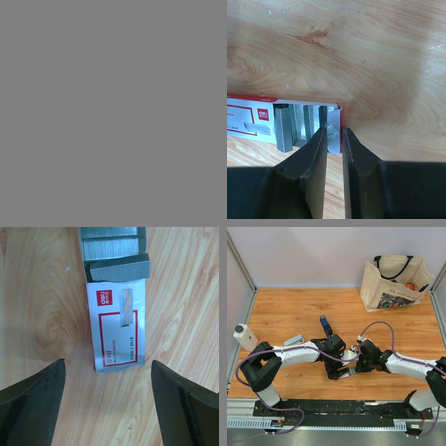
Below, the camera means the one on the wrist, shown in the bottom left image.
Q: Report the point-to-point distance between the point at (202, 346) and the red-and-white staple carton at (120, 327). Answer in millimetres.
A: 81 mm
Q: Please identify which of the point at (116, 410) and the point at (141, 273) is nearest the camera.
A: the point at (141, 273)
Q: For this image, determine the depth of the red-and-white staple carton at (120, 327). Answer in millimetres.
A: 137 mm
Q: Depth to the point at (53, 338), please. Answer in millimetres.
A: 146 mm
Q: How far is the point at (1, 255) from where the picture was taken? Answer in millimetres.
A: 119 mm
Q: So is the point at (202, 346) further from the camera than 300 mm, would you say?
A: no
